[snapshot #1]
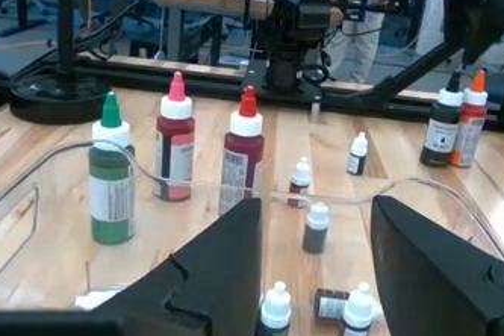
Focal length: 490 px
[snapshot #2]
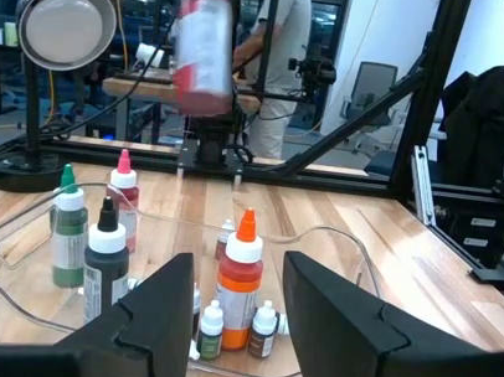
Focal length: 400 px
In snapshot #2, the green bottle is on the left.
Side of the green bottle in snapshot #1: left.
